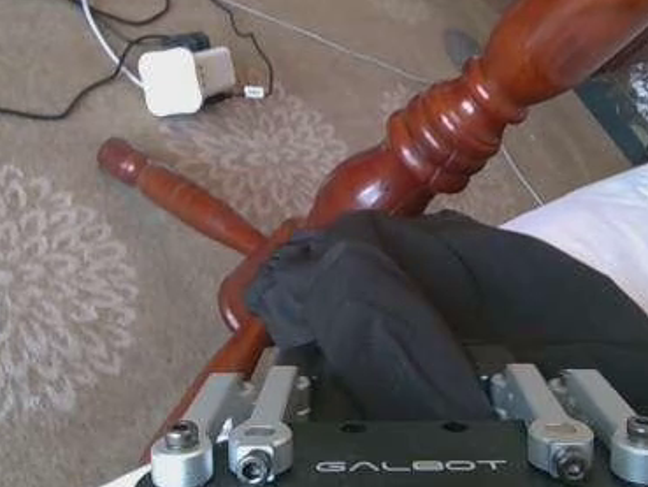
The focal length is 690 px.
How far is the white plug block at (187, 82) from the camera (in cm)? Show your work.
True size ≈ 10.2 cm
Edge pixels: (185, 49), (190, 113)
Size in pixels = √((190 - 185)² + (113 - 49)²) = 64 px
Depth = focal length · true size / size in pixels = 690 · 10.2 / 64 = 110.0 cm
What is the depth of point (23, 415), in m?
0.730
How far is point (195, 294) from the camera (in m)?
0.973
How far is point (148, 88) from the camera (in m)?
1.110
